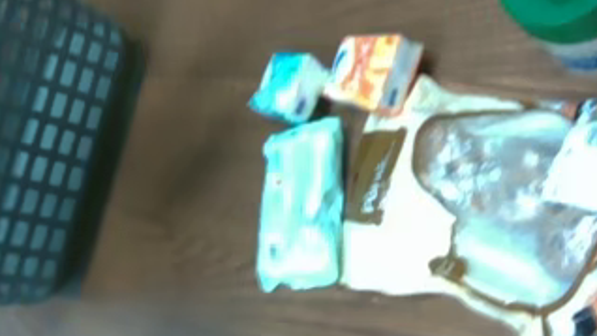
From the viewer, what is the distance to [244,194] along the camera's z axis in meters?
0.549

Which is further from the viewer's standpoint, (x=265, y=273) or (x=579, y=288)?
(x=265, y=273)

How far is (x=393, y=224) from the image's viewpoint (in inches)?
15.61

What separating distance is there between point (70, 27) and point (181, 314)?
328 mm

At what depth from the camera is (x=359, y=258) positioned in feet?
1.368

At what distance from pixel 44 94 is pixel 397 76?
15.65 inches

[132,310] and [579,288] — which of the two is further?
[132,310]

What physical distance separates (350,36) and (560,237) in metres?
0.253

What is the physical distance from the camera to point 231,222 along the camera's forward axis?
55.1cm

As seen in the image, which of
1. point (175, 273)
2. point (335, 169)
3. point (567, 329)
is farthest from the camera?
point (175, 273)

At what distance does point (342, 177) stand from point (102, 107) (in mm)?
348

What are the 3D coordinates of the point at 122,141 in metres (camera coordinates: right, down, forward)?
(-0.215, -0.032, 0.729)

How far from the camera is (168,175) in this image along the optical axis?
0.645 metres

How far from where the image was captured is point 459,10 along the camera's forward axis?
44.1cm

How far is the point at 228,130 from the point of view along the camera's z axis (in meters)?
0.591

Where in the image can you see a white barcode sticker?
(594, 166)

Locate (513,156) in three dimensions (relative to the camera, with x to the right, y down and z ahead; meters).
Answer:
(0.123, -0.006, 0.359)

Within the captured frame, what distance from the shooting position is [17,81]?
1.991 feet
